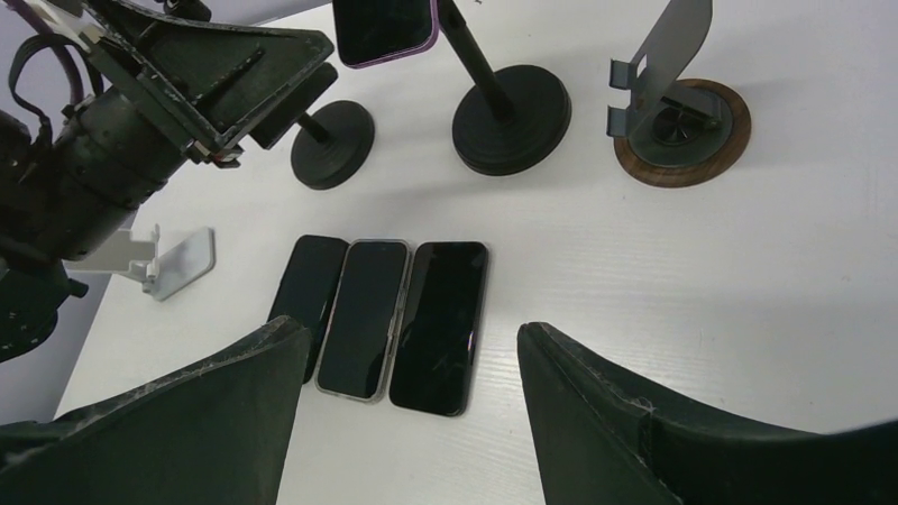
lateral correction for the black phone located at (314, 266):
left by 10.5 centimeters
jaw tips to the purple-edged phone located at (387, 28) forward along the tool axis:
22.2 centimeters
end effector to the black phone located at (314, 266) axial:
24.0 centimeters
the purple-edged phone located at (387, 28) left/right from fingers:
left by 1.7 centimeters
